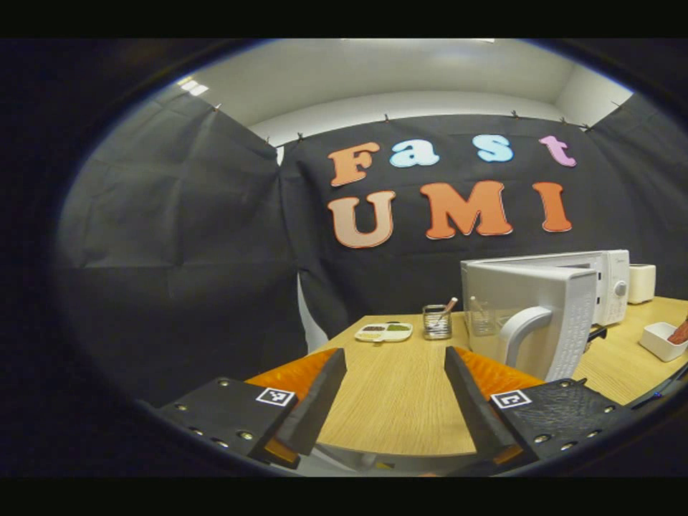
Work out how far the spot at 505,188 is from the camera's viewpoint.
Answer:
75.5 centimeters
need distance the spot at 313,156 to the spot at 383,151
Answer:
41.0 centimeters
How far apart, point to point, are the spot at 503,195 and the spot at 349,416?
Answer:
100.9 centimeters
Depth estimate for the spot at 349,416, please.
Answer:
26.7 centimeters
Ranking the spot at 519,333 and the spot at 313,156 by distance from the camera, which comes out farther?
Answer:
the spot at 313,156
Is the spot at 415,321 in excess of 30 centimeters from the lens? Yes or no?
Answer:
yes
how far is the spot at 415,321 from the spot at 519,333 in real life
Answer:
68.1 centimeters
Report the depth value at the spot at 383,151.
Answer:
104.1 centimeters
